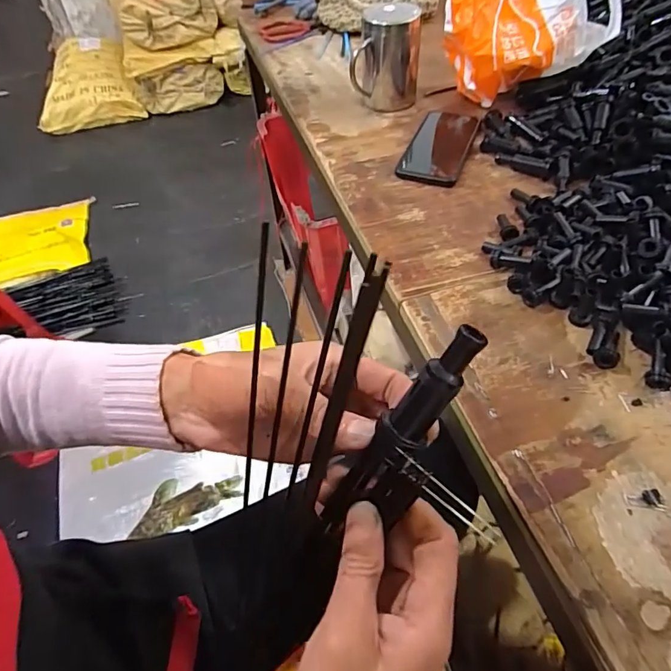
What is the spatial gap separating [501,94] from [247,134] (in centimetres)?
148.5

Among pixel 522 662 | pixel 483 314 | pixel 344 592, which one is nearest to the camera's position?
pixel 344 592

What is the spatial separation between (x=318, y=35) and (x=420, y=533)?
89.9cm

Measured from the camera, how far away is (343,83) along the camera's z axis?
2.404ft

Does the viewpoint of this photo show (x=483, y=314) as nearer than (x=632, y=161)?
Yes

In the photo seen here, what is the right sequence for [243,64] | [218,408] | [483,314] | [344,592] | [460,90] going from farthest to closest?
1. [243,64]
2. [460,90]
3. [483,314]
4. [218,408]
5. [344,592]

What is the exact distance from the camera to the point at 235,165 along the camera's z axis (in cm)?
181.3

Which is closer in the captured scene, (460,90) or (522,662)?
(460,90)

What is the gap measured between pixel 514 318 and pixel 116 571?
0.41 metres

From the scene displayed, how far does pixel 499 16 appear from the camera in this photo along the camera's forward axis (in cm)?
57.4

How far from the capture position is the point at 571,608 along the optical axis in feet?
0.99

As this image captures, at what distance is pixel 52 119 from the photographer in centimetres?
193.9

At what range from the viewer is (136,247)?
5.197 ft

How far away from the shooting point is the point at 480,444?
360 mm

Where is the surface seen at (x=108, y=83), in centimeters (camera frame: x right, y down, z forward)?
(-97.5, -108.4, 197.0)

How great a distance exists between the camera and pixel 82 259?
1.53 meters

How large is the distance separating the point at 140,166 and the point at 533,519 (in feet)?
6.61

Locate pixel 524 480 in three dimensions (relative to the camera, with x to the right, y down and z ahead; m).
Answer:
(0.132, 0.100, 0.343)

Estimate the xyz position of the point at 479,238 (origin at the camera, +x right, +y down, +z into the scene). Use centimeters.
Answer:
(15.1, -10.4, 49.9)

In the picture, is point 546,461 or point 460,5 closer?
point 546,461

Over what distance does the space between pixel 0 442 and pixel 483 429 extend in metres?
0.36

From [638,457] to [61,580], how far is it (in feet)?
1.54

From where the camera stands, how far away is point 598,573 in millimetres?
307
